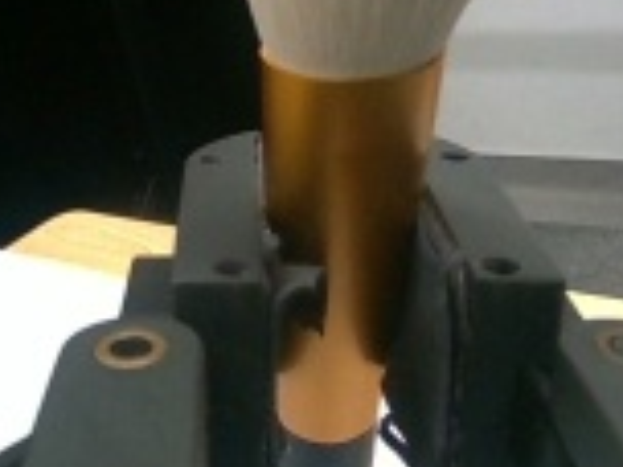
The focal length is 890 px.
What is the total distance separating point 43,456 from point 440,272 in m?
0.040

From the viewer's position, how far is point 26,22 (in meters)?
1.444

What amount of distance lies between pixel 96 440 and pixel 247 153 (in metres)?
0.058

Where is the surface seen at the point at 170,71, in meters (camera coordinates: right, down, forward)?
(-0.254, -0.290, 1.566)

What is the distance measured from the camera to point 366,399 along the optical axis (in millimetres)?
104

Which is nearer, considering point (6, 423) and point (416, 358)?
point (416, 358)

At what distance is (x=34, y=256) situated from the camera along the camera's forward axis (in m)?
0.691

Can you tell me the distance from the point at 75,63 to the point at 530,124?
2.945 ft

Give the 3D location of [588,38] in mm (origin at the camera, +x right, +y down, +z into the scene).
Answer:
(501, -357, 1645)

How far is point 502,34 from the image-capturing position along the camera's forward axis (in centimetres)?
173.0

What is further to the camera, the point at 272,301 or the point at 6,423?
the point at 6,423

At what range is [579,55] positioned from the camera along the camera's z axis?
1671 millimetres

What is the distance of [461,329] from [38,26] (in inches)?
59.41

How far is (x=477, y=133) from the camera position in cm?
188.0

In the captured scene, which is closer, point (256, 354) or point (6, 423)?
point (256, 354)

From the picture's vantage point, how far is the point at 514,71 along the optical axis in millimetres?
1760

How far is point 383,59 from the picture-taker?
7.9cm

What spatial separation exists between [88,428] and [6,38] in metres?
1.476

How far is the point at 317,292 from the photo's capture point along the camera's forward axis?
0.091 metres

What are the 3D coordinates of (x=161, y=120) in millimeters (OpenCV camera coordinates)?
(-276, -207, 1612)
